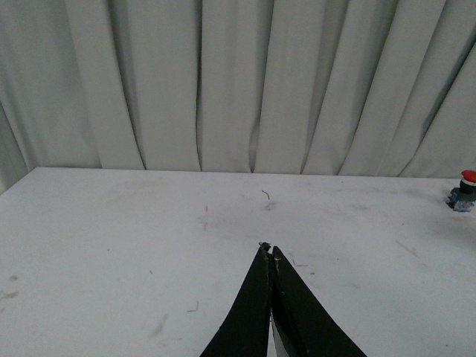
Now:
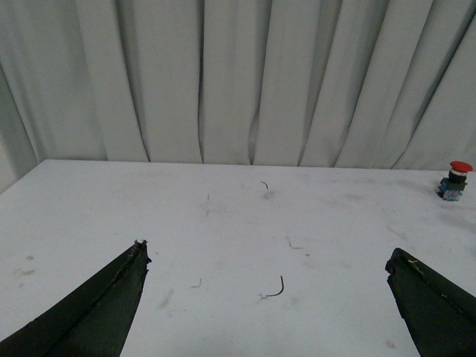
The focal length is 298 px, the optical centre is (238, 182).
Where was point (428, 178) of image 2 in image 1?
[436, 186]
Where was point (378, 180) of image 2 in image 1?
[385, 189]
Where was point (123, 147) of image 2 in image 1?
[117, 154]
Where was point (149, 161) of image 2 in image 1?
[145, 168]
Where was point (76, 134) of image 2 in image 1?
[68, 141]
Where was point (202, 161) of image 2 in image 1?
[200, 169]
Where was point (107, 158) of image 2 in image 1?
[101, 166]
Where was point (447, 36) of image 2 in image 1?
[460, 38]
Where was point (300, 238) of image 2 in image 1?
[304, 254]
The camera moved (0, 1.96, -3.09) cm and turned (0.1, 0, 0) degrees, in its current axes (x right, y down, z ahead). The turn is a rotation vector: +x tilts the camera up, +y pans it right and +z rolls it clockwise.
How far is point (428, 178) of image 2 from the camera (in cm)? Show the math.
Match in image 1: (436, 186)
Lens distortion: small
Corrected for the turn = (436, 186) rotated by (-0.1, 0, 0) degrees = (436, 187)
Parallax in y = 187 − 178 = 9 px, too small to triangulate
Estimated depth ≈ 68.5 cm
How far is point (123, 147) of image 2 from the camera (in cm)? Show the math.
Match in image 1: (117, 154)
Lens distortion: small
Corrected for the turn = (117, 154) rotated by (-0.1, 0, 0) degrees = (117, 155)
Parallax in y = 155 − 147 = 8 px, too small to triangulate
Estimated depth ≈ 66.1 cm
